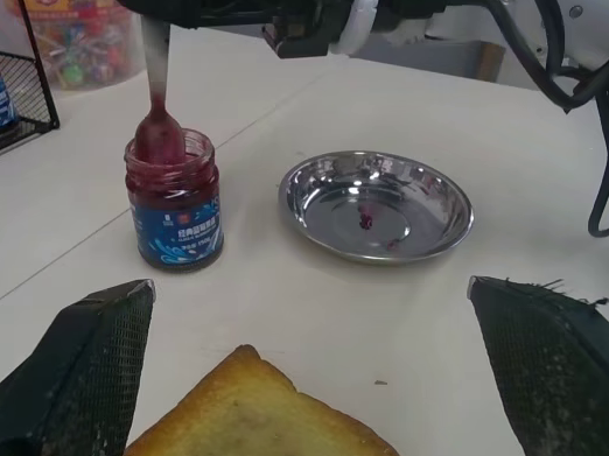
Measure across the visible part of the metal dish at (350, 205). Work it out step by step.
Real size ≈ 13.9 cm
Edge pixels: (279, 198), (473, 217)
Apparent size = √((473 − 279)² + (217 − 198)²) = 195 px
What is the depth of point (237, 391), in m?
0.220
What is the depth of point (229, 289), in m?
0.300
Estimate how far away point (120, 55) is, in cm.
57.1
